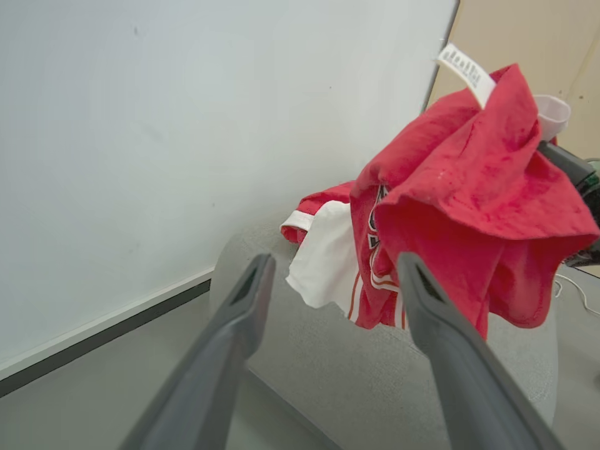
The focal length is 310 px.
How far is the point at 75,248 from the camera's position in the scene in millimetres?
559

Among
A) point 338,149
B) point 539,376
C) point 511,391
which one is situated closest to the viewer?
point 511,391

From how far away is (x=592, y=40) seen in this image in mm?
1010

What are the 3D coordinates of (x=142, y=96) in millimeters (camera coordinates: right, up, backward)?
(-267, 218, -546)

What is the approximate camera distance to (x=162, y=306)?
75.8cm

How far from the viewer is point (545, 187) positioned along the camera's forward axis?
151mm

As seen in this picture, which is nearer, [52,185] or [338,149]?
[52,185]

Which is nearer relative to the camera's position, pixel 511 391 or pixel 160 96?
pixel 511 391

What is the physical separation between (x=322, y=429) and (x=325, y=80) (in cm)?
85.9

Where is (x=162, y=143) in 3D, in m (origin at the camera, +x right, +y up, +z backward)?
(-0.258, 0.155, -0.608)

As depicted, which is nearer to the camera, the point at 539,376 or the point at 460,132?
the point at 460,132

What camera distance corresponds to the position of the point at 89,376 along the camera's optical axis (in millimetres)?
608

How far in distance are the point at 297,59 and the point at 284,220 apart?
45.7 cm

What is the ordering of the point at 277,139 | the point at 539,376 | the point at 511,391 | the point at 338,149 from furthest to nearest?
the point at 338,149, the point at 277,139, the point at 539,376, the point at 511,391

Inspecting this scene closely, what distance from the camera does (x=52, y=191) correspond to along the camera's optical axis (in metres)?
0.50

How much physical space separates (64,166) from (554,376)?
778 millimetres

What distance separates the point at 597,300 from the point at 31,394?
178.7cm

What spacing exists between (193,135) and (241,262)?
30.4 centimetres

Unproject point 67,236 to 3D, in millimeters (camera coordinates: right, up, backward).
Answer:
(-394, -20, -544)

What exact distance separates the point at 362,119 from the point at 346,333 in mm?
925

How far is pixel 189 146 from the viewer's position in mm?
651

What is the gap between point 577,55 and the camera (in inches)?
41.43

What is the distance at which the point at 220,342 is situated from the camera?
74mm
